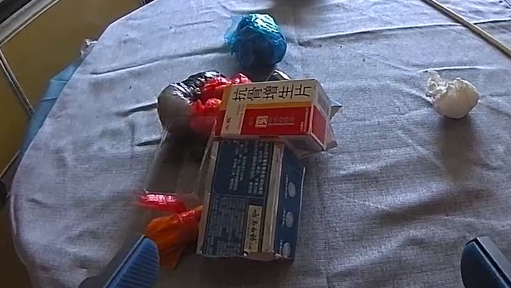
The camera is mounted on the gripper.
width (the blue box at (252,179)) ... 7.5 centimeters.
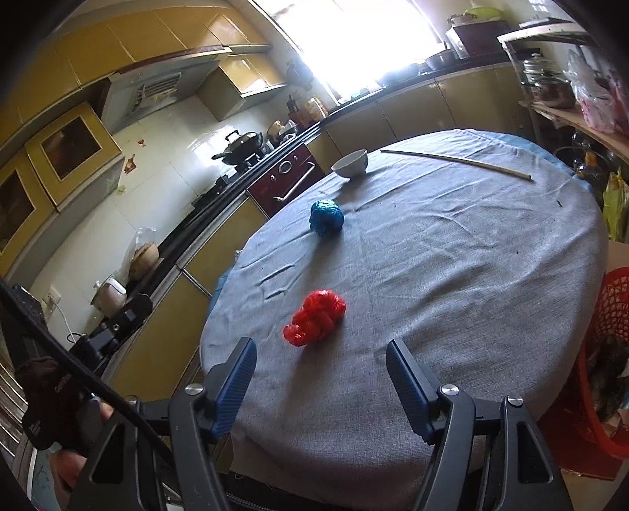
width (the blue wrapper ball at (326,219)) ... 6.5 centimeters.
